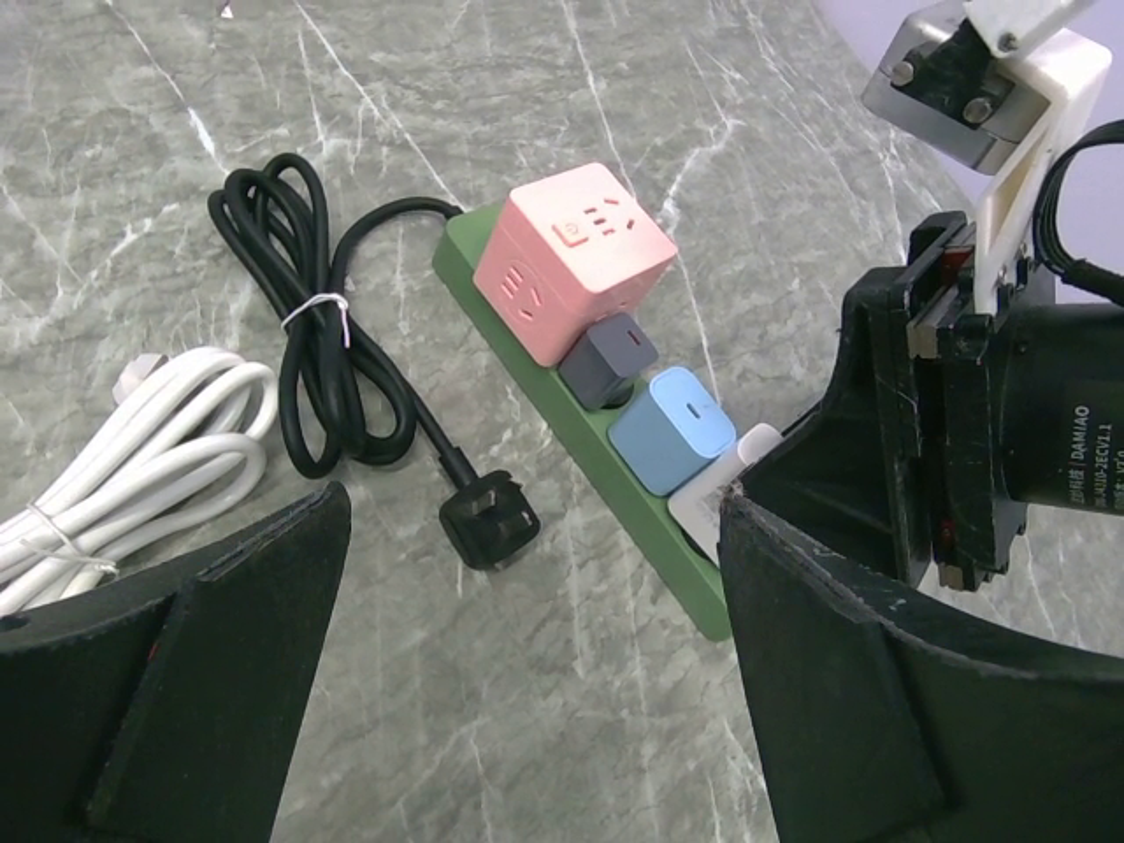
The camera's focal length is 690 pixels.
In real life, the one that is shorter in length out of the pink cube @ (575, 253) and the black plug is the black plug.
Left/right direction to push the green power strip to the black plug: left.
Vertical direction of the black plug from the pink cube @ (575, 253) in the frame: down
the on-screen vertical direction for getting the pink cube @ (575, 253) to the green power strip is down
